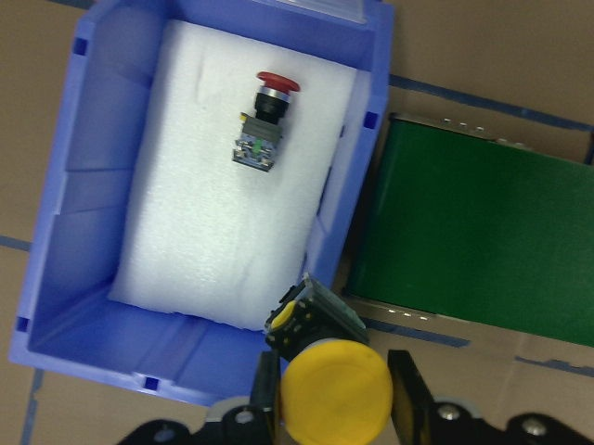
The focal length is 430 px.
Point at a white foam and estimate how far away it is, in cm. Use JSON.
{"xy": [217, 227], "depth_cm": 38.7}
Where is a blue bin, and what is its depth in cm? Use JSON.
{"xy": [71, 331], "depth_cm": 33.0}
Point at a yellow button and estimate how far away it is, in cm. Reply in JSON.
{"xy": [337, 384], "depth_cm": 13.8}
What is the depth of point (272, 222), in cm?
39.0
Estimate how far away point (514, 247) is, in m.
0.37
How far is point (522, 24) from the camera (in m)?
0.42
